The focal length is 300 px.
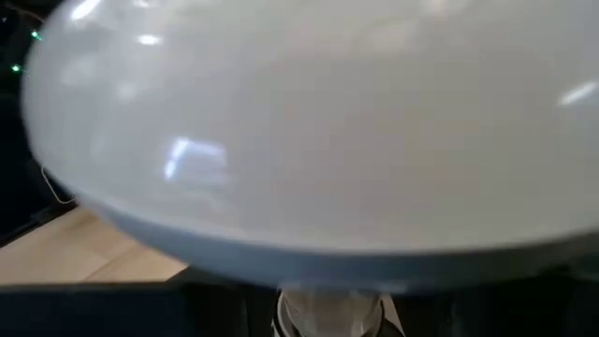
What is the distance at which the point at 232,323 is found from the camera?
0.05 m

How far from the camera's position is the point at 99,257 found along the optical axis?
236mm

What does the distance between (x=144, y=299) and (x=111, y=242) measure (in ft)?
0.86

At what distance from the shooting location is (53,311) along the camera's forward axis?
0.03m

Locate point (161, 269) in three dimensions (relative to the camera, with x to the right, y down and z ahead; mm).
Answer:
(-102, 75, 225)

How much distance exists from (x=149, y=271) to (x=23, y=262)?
0.327 feet

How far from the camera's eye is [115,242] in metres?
0.25

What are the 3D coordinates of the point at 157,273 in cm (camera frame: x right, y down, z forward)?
(-10.3, 7.8, 22.1)

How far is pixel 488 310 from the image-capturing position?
0.166 feet

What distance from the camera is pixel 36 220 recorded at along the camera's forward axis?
0.906 feet

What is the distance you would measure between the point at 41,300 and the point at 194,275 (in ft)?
0.09

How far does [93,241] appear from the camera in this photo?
251 mm

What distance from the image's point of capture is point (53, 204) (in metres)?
0.28

